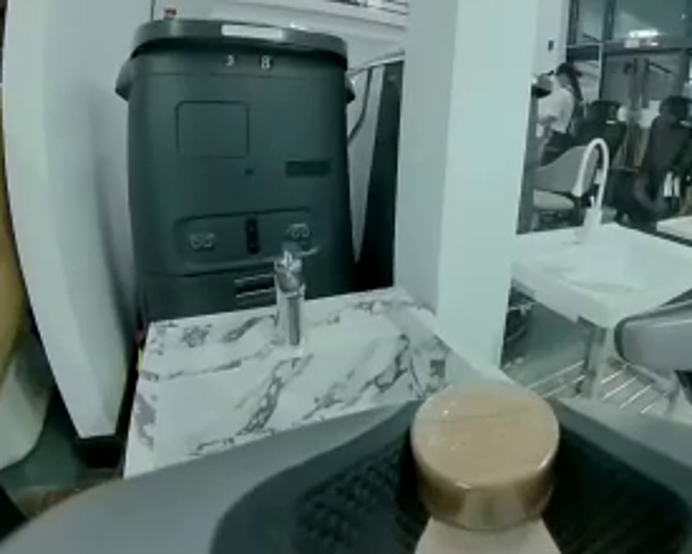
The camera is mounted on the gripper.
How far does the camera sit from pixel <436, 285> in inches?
32.1
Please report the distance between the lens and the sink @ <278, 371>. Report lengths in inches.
25.2
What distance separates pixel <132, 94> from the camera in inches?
32.3
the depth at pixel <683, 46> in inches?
131.6
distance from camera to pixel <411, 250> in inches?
36.3
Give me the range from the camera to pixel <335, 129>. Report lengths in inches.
38.0
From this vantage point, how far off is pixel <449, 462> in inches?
3.5
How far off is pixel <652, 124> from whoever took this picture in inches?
68.1
